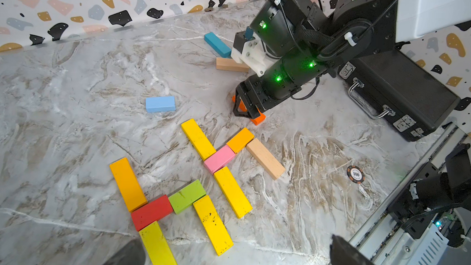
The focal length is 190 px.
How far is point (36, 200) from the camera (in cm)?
30.2
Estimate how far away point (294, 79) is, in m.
0.288
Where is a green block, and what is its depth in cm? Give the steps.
Location: (187, 196)
Opposite edges: (172, 206), (202, 187)
Apparent size = sqrt((202 - 172)^2 + (206 - 187)^2) = 36 px
True size: about 5.9 cm
Depth = focal length * true size / apparent size = 190 * 5.9 / 36 = 31.1 cm
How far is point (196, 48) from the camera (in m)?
0.523
